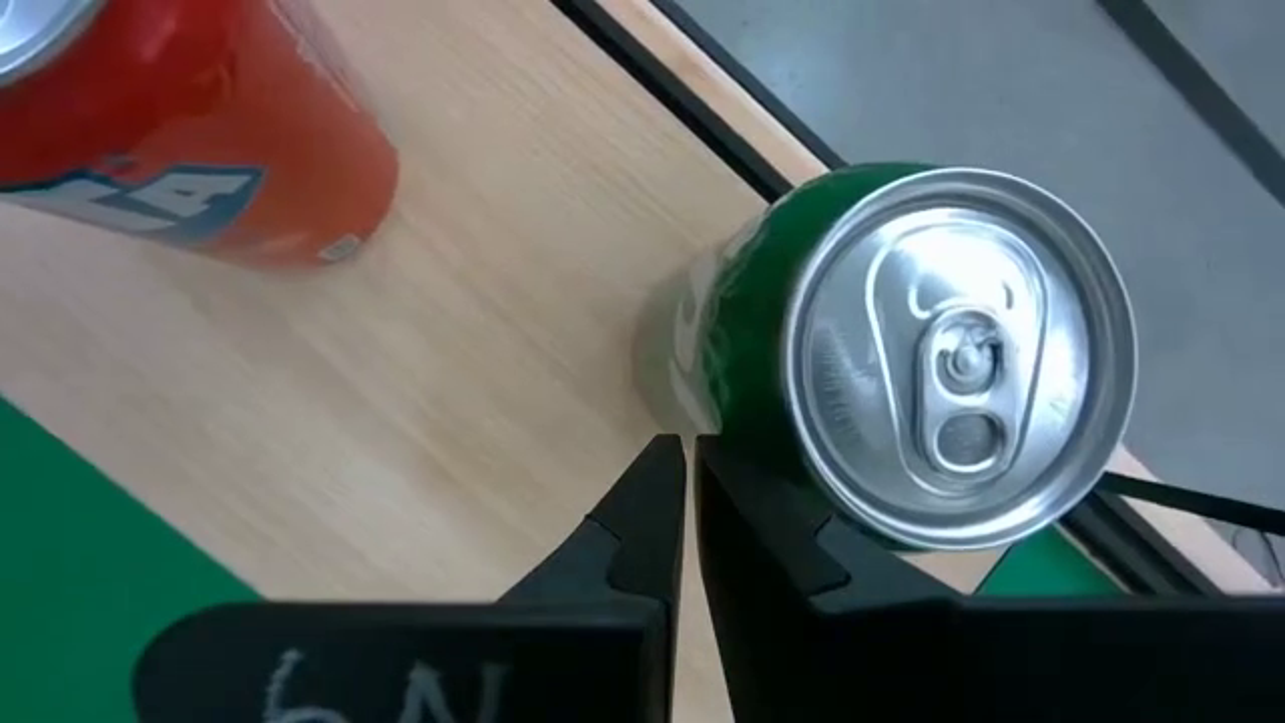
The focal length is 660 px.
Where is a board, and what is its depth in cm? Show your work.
Position in the image: (462, 402)
Endpoints: (162, 515), (591, 45)
Size in pixels = sqrt((591 - 162)^2 + (515 - 45)^2) = 636 px
Real size ≈ 19.2 cm
Distance = focal length * real size / size in pixels = 660 * 19.2 / 636 = 19.9 cm
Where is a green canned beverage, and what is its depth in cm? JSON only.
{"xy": [944, 362], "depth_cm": 9.3}
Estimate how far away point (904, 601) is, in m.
0.06
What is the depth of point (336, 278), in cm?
19.6
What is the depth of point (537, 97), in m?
0.20
